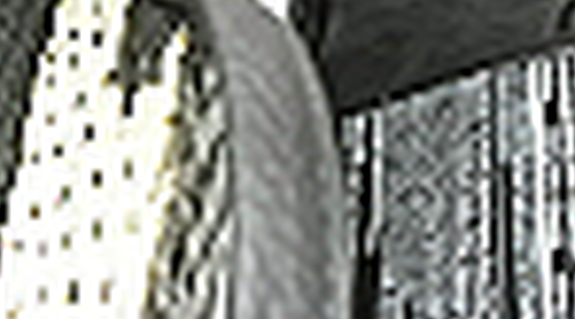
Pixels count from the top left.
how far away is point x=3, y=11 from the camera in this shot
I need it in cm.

~28.3 centimetres.

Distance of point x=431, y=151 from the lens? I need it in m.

~0.189 metres.

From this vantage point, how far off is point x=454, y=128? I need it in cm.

~18.7 centimetres.

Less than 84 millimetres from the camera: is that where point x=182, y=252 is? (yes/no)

No.

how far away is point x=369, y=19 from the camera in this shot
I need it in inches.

~8.9 inches.

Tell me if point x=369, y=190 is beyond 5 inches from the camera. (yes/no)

Yes.

